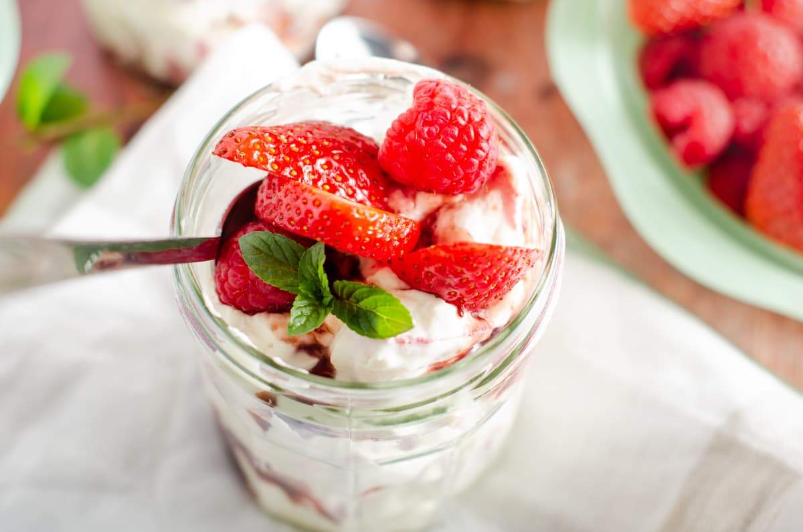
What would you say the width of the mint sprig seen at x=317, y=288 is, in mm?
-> 19 mm
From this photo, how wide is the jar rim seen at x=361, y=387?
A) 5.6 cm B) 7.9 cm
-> B
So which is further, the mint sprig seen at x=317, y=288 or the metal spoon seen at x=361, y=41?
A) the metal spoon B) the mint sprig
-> A
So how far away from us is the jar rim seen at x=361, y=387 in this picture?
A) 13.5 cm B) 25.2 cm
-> B
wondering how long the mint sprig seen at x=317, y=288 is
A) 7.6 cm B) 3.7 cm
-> B
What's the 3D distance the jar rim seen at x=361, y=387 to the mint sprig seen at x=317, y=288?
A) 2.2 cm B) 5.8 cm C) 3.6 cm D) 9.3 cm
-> A
